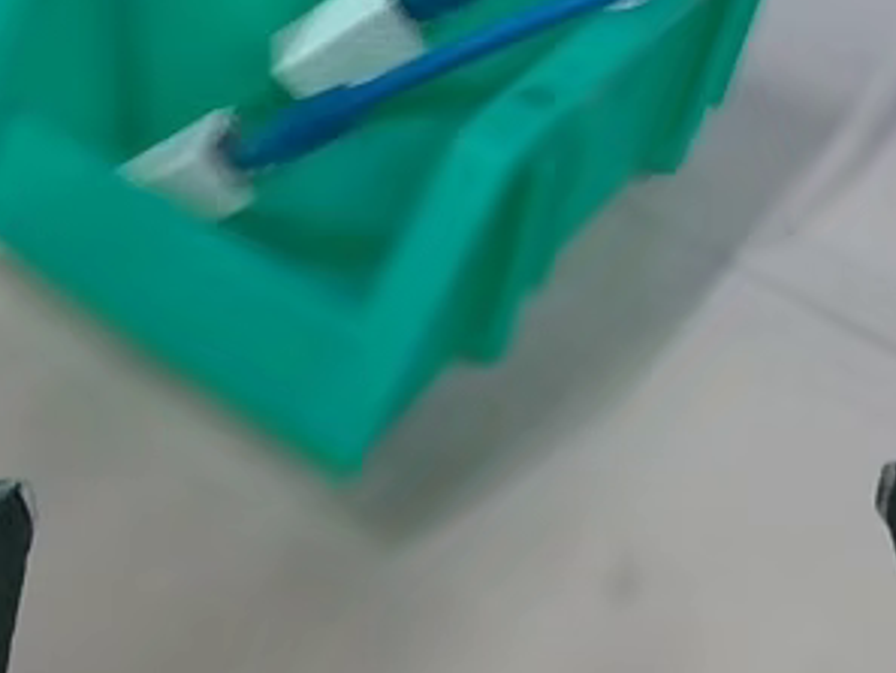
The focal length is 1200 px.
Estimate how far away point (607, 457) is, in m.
0.248
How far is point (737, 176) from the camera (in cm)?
31.2
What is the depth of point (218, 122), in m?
0.266
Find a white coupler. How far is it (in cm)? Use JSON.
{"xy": [354, 31], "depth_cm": 29.2}
